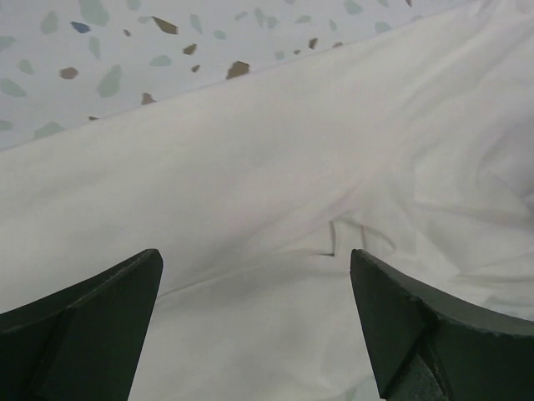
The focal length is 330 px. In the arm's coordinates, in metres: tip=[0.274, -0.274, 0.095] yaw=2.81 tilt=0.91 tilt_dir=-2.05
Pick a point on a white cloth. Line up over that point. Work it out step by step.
White cloth: at (394, 135)
Spot straight below the gripper: (237, 244)
Error right in the picture ~ 0.123 m
Error up in the picture ~ 0.083 m
Picture right, in the arm's axes = (cos(yaw), sin(yaw)) = (cos(2.81), sin(2.81)) = (-0.946, 0.326)
Picture up, in the arm's axes = (-sin(yaw), cos(yaw)) = (-0.326, -0.946)
Move = error right * picture right + error up * picture up = 0.123 * (-0.946, 0.326) + 0.083 * (-0.326, -0.946) = (-0.143, -0.038) m
Target = tip + move = (0.274, -0.274) + (-0.143, -0.038) = (0.131, -0.312) m
Length of the move = sqrt((-0.143)**2 + (-0.038)**2) = 0.148 m
Lined up to begin with (within 0.02 m)? 0.148 >= 0.02, so no
